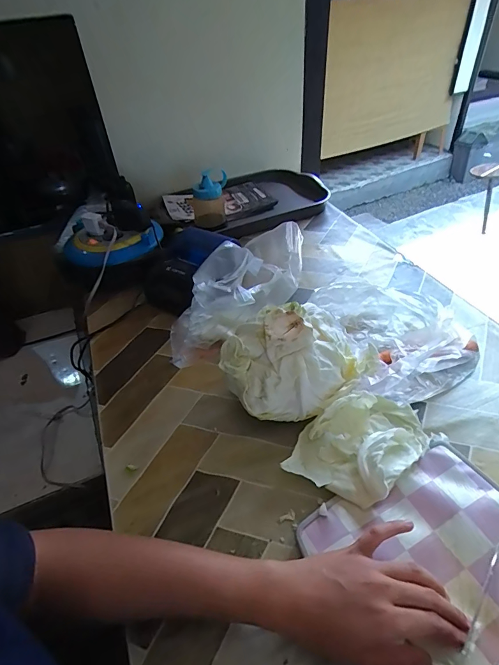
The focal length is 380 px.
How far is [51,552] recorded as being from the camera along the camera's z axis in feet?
0.999

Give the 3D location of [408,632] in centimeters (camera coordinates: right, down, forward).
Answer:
(11.6, 21.9, 27.7)

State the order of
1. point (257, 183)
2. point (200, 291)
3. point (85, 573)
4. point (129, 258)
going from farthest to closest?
point (257, 183), point (129, 258), point (200, 291), point (85, 573)

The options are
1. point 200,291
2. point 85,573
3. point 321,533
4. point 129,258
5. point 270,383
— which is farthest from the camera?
point 129,258

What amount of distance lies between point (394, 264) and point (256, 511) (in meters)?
0.537

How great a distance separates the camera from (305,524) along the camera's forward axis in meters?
0.369

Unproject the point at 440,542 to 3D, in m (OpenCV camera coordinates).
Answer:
(0.178, 0.196, 0.355)

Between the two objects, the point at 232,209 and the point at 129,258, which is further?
the point at 232,209

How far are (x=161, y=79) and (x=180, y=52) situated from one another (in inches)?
2.26

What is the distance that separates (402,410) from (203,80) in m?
0.633

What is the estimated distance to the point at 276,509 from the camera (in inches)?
15.50

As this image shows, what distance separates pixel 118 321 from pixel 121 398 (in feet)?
0.518

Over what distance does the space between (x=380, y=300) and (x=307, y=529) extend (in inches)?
14.80

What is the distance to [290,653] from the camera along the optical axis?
310mm

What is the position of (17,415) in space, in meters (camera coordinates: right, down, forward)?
(-0.434, 0.156, 0.711)

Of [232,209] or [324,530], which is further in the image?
[232,209]

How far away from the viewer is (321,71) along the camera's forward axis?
1.072 metres

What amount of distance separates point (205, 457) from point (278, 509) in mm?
101

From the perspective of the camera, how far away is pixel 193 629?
32.2cm

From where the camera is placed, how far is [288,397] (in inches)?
16.76

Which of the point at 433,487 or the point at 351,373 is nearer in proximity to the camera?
the point at 433,487

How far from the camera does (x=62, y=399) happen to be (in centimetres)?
75.1

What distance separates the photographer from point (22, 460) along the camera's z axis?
66.2 centimetres
